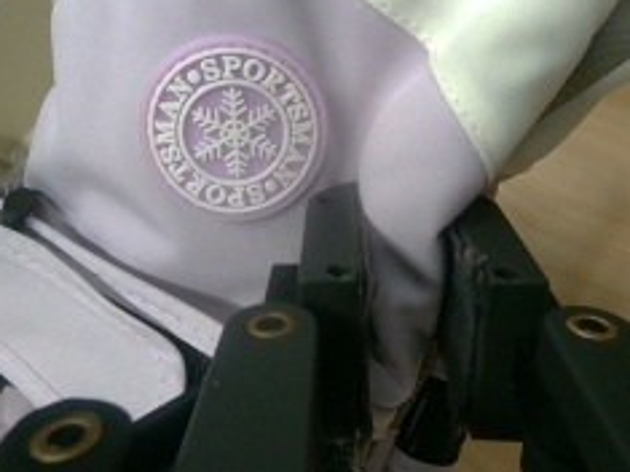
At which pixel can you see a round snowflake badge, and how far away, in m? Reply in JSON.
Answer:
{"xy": [231, 130], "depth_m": 0.091}

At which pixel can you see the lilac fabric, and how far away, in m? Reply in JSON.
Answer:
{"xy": [403, 277], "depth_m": 0.095}

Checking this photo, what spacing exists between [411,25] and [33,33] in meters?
0.386

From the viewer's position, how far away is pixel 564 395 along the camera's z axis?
64 millimetres

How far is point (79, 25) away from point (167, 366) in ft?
0.182

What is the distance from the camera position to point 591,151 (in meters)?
0.245

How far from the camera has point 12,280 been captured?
0.119m

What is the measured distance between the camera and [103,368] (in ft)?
0.328

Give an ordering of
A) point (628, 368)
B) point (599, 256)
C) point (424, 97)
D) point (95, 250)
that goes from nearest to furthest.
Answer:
point (628, 368), point (424, 97), point (95, 250), point (599, 256)

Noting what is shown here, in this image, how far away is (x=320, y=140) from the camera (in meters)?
0.094

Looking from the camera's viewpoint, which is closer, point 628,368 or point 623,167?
point 628,368

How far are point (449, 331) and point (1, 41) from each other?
0.393m

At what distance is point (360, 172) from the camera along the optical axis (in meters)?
0.097

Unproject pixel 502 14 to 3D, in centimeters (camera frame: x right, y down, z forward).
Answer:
(2.5, -3.0, 7.5)

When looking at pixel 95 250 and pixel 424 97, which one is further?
pixel 95 250

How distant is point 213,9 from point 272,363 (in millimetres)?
51

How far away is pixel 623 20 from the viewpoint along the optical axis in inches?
3.23

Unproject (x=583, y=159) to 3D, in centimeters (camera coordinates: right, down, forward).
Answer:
(11.6, -3.3, 24.5)

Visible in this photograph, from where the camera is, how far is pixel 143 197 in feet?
0.326
